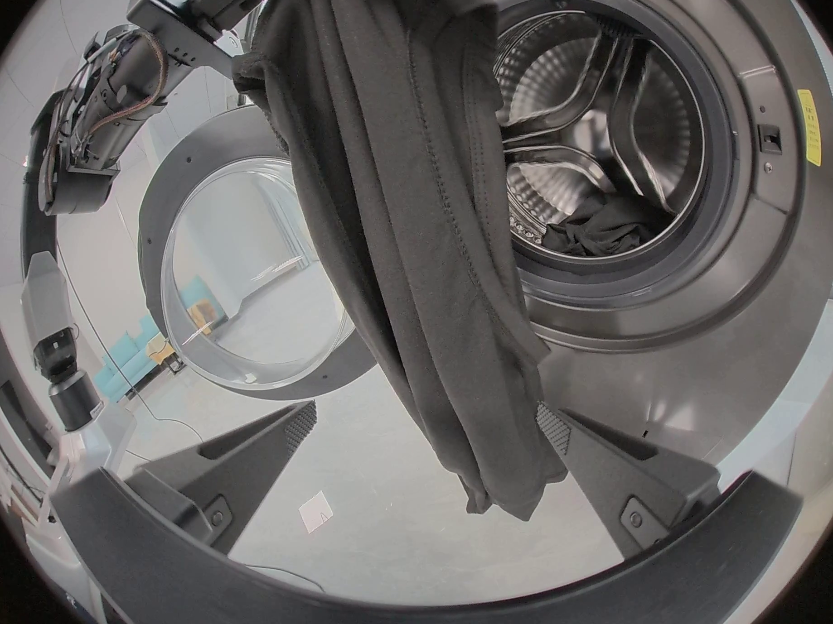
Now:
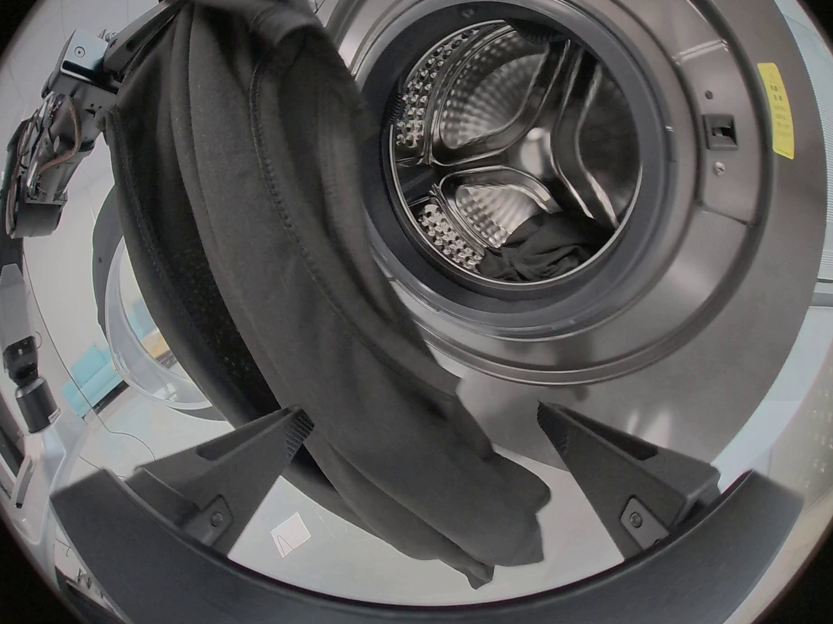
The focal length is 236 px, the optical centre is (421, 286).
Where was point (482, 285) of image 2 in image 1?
[551, 258]
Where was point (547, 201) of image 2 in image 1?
[600, 179]
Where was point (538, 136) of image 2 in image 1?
[590, 117]
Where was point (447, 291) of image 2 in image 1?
[521, 263]
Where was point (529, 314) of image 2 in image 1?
[607, 284]
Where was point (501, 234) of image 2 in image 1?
[551, 211]
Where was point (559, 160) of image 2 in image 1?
[614, 140]
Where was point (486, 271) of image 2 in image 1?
[551, 246]
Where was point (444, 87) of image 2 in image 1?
[496, 64]
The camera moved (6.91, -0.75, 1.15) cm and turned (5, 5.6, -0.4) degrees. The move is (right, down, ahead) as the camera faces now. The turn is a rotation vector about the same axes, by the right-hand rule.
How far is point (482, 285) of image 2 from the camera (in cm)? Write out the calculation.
Same point in image 1: (551, 258)
Lens distortion: too large to triangulate
Estimated depth ≈ 30.2 cm
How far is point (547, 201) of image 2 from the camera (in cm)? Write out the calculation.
Same point in image 1: (600, 179)
Lens distortion: too large to triangulate
Estimated depth ≈ 38.4 cm
